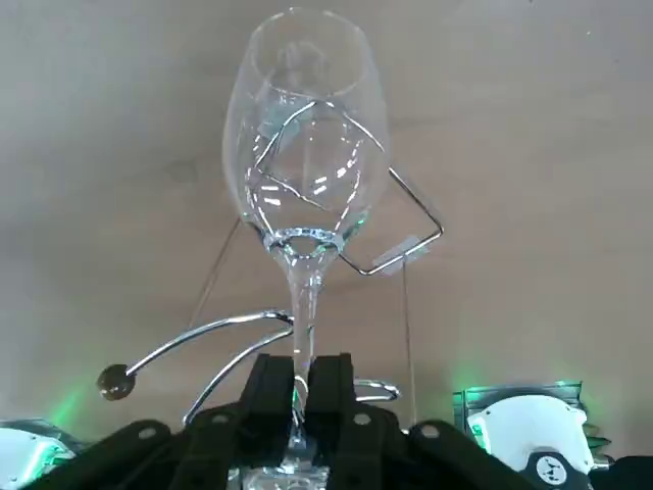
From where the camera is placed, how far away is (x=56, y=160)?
0.414 metres

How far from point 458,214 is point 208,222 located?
0.279 metres

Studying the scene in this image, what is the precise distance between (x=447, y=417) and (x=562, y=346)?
10.14 inches

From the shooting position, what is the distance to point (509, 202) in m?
0.408

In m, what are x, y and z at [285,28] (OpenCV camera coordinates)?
(-0.035, -0.176, 0.313)

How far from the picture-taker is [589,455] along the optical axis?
0.595 m

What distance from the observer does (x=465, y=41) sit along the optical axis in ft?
1.029

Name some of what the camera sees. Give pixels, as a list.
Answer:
- goblet (303, 154)

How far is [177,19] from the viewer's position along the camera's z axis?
0.318 m

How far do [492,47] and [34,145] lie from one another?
448 millimetres

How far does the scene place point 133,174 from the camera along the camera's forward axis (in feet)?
1.373

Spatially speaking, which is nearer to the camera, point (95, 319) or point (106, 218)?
point (106, 218)

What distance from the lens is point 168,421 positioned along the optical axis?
79.9 centimetres

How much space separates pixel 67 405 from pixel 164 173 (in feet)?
2.115

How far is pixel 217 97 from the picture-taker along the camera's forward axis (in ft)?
1.174

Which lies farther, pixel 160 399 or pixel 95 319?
pixel 160 399

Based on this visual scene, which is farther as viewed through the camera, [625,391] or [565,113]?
[625,391]

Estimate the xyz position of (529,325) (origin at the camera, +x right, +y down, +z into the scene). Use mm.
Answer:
(270, 103, 531)
